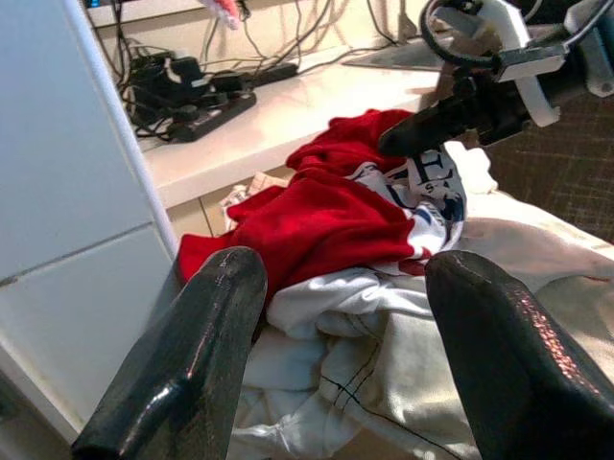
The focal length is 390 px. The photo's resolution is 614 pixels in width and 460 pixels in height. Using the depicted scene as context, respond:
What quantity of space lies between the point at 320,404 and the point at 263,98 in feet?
2.268

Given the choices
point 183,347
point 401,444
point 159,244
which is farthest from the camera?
point 159,244

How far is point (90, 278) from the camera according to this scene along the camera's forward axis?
0.936ft

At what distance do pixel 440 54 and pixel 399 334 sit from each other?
157 millimetres

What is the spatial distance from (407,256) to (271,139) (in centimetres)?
42.3

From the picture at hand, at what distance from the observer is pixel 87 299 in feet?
0.951

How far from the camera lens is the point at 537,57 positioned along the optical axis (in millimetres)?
197

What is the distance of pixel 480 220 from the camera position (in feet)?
0.917

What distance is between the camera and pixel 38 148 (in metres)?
0.236

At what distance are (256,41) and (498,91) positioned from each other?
883 millimetres

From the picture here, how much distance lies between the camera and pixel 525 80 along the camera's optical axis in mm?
234

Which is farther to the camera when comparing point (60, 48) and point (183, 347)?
point (60, 48)

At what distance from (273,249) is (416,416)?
5.12 inches

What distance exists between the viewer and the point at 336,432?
0.825 feet

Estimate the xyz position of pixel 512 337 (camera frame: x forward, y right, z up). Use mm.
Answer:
(64, 33, -18)

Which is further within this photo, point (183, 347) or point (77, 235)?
point (77, 235)

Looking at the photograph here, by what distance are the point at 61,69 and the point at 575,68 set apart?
301 millimetres

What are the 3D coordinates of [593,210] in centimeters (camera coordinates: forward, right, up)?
(46.9, 34.3, 2.3)

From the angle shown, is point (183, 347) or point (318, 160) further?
point (318, 160)

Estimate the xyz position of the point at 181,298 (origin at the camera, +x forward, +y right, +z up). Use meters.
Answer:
(0.072, -0.024, -0.013)

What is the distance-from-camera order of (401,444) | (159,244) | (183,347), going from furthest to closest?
(159,244), (401,444), (183,347)

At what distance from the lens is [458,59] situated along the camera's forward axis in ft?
0.660

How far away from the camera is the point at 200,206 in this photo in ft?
1.869
